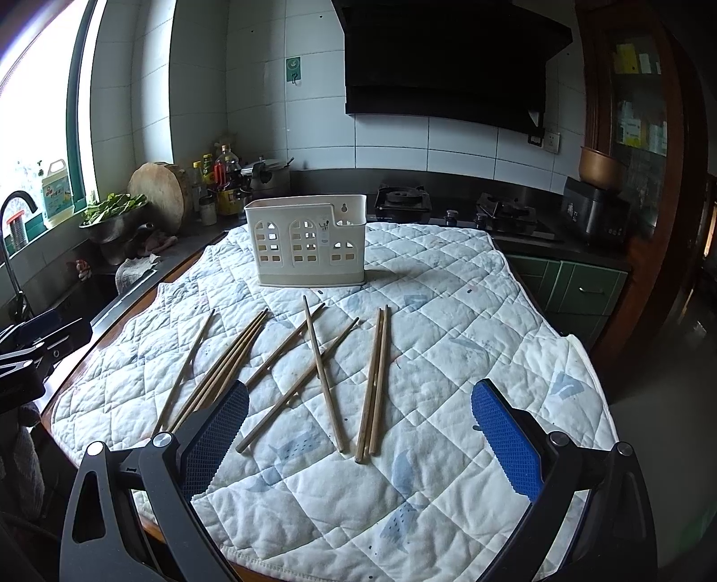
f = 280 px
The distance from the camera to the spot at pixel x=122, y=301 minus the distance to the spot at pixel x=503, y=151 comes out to -0.540 m.
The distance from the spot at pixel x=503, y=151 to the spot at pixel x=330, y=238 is 1.135 m.
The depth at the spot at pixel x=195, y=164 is 0.859 m.
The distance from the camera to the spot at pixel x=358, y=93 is 0.928 m.
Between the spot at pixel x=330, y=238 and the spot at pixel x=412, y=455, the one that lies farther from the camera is the spot at pixel x=330, y=238.
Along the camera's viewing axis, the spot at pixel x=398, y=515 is 0.176 m out.
